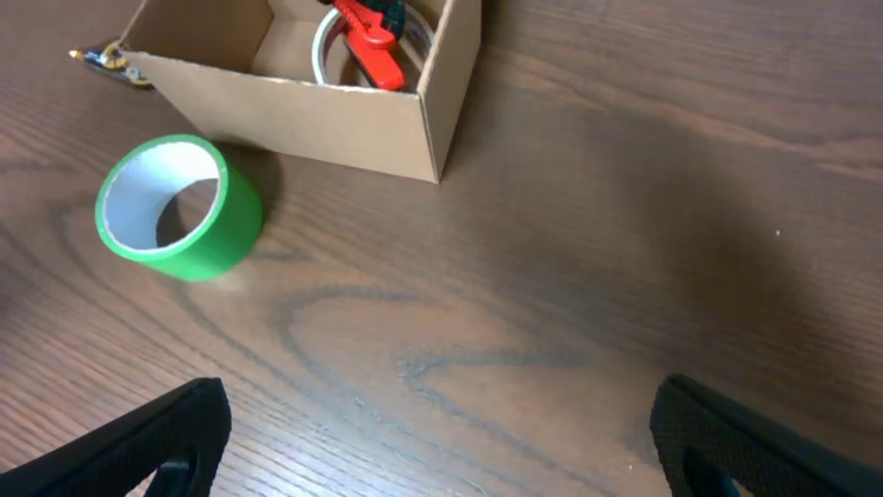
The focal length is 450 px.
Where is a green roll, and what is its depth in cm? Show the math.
Position in the image: (175, 160)
Edge pixels: (123, 159), (232, 267)
Apparent size = √((232 − 123)² + (267 − 159)²) = 153 px
True size ≈ 9.9 cm
Depth = focal length × true size / apparent size = 450 × 9.9 / 153 = 29.1 cm
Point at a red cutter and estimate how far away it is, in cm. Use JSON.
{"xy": [373, 42], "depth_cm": 31.5}
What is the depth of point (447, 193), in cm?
31.9
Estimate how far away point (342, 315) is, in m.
0.295
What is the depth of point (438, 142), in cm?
28.5
